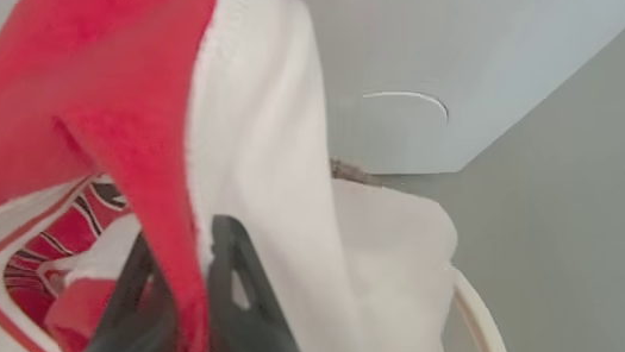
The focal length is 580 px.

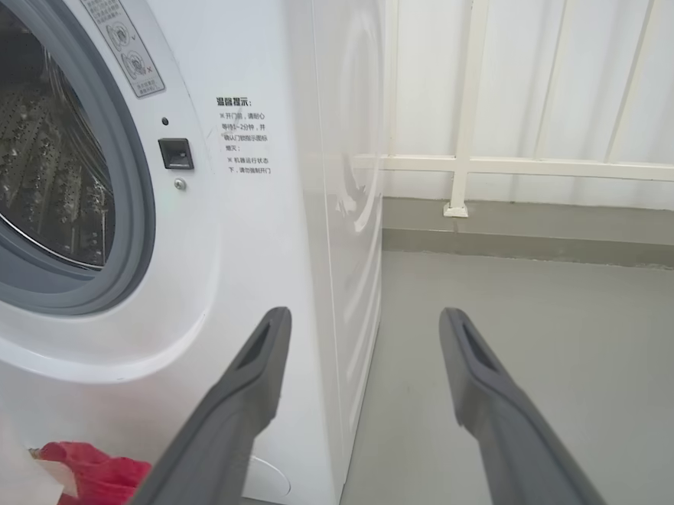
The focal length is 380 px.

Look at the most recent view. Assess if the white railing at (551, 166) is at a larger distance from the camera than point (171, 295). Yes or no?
yes
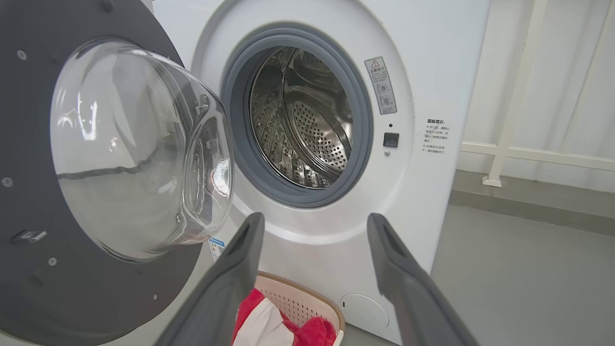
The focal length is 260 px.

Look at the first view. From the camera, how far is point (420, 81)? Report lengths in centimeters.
31.4 cm
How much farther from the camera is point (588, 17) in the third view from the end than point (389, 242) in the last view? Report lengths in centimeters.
18.9 cm
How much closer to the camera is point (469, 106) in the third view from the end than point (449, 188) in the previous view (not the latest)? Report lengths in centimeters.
83.8 cm
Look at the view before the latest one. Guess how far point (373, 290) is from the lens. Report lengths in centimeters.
64.0 cm
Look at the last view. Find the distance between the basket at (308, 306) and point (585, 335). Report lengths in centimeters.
65.4 cm
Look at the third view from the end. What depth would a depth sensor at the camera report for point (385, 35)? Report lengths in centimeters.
27.7 cm
